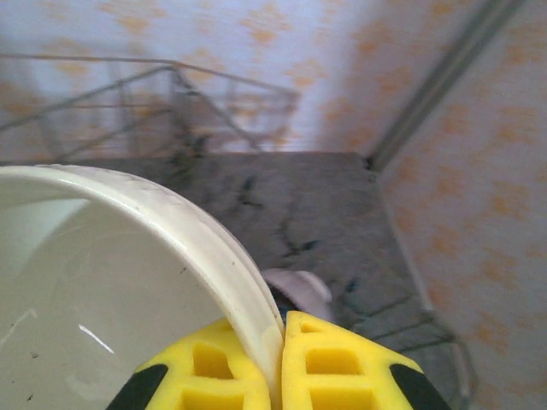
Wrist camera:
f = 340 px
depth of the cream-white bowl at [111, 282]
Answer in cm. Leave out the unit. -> 12
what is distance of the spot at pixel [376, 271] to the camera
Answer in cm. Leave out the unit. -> 51
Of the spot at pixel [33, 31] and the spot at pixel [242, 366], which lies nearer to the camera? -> spot at pixel [242, 366]
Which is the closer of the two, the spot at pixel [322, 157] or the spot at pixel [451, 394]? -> spot at pixel [451, 394]
